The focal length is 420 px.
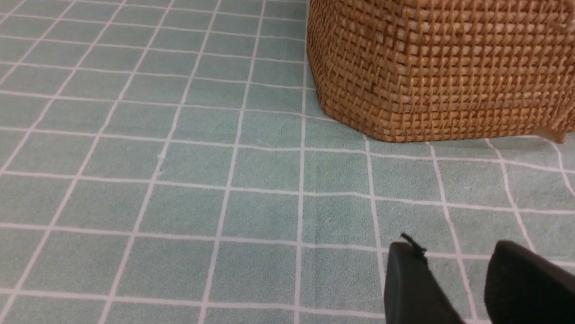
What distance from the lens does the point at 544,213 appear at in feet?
0.897

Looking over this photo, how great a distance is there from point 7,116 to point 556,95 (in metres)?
0.394

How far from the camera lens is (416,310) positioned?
7.9 cm

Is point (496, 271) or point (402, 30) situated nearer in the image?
point (496, 271)

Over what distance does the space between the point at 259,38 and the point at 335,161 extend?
0.583 ft

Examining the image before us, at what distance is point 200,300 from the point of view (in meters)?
0.216

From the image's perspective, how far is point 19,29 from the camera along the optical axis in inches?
15.38

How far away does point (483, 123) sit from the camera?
308mm

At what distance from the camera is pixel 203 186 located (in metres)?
0.270

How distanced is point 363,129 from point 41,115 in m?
0.237

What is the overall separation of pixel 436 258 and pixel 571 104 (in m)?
0.164

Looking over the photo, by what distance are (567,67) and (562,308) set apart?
25.1cm

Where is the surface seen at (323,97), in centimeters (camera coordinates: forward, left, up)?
(32.7, -2.8, 5.1)

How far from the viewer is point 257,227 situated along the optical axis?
25.0cm

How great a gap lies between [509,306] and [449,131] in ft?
0.727

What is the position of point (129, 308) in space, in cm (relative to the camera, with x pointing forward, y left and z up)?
(21.0, 7.9, -7.3)

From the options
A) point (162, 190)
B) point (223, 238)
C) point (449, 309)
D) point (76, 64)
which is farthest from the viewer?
point (76, 64)

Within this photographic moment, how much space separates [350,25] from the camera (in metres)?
0.278

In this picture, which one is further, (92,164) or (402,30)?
(92,164)

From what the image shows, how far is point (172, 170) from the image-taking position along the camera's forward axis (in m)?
0.278

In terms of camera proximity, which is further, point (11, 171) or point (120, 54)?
point (120, 54)

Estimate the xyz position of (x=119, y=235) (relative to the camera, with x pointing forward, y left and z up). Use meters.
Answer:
(0.240, 0.096, -0.042)

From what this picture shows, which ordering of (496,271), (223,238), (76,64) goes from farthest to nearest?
(76,64)
(223,238)
(496,271)
